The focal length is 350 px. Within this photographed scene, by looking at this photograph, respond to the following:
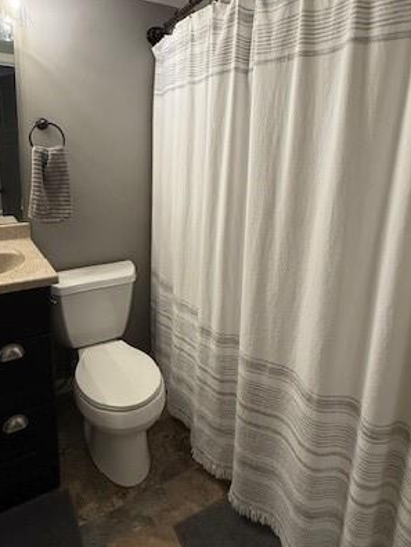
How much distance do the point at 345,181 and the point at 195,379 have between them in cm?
113

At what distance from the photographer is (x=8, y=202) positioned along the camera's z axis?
1568 millimetres

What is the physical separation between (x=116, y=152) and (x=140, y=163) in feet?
0.51

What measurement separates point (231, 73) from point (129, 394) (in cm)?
132

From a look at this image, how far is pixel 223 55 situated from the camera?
123 cm

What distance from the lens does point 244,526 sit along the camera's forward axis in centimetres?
156

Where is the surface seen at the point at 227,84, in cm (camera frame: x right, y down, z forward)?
(8, -73, 125)

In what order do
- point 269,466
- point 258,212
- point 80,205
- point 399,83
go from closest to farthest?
point 399,83
point 258,212
point 269,466
point 80,205

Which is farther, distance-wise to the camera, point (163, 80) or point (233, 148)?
point (163, 80)

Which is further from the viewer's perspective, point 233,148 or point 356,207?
point 233,148

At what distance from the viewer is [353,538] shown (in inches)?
48.5

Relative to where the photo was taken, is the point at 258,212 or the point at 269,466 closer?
the point at 258,212

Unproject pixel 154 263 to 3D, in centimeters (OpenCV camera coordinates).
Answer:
(-31, -8, 200)

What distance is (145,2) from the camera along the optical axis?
1.60m

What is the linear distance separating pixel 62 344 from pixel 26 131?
106 centimetres

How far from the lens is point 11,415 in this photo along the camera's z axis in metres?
1.34

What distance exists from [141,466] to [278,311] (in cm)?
96

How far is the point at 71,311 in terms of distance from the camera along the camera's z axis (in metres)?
1.63

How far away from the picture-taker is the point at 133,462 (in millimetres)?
1621

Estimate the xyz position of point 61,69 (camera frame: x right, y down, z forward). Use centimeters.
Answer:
(-71, -101, 150)

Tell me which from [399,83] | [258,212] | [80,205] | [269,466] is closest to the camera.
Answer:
[399,83]

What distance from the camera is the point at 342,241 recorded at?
1044 mm

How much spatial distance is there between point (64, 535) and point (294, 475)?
0.88 meters
